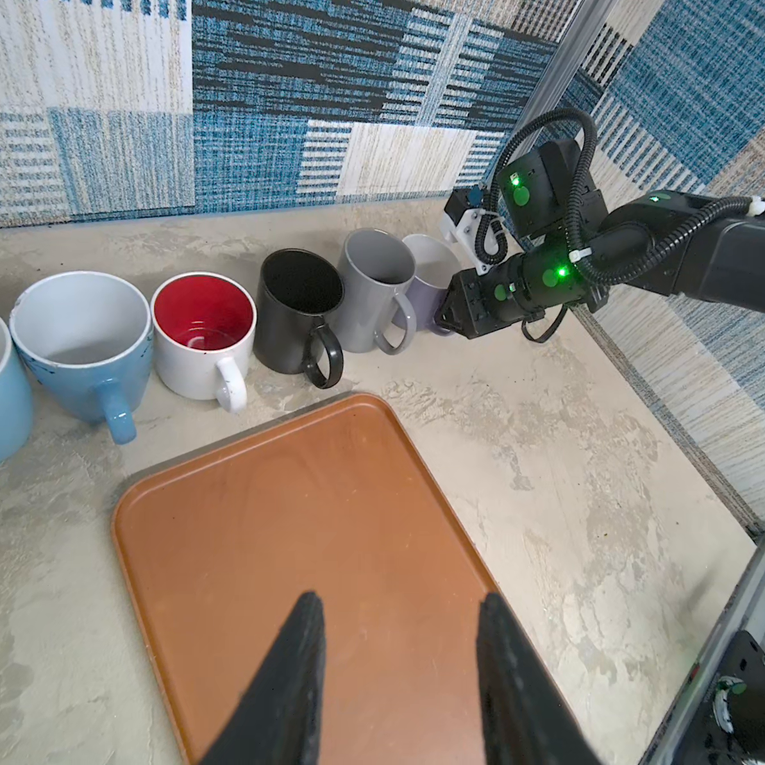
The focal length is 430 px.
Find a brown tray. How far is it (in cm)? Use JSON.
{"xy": [313, 506], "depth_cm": 40.2}
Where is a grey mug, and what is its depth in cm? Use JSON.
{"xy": [378, 260], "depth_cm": 49.7}
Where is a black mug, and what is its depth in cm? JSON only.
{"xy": [301, 281], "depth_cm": 45.8}
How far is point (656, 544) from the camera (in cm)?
54.9
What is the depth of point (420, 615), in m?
0.388
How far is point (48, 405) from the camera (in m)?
0.362
